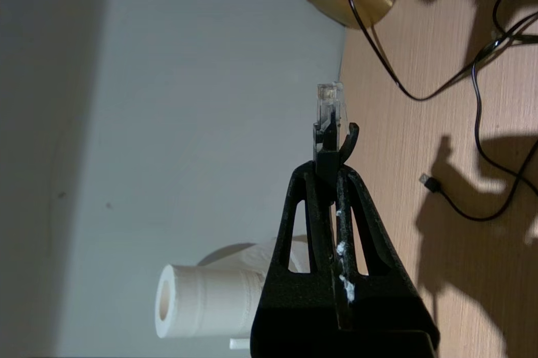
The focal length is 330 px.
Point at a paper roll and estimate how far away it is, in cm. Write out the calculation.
Position in the image: (207, 297)
Endpoints: (206, 335), (211, 268)
Span in pixels = √((211 - 206)² + (335 - 268)²) = 67 px
Physical span ≈ 6.8 cm
Depth = focal length × physical span / span in pixels = 330 × 6.8 / 67 = 33.5 cm
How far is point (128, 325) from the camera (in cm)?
38.9
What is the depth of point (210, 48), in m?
0.45
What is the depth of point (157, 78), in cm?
40.8
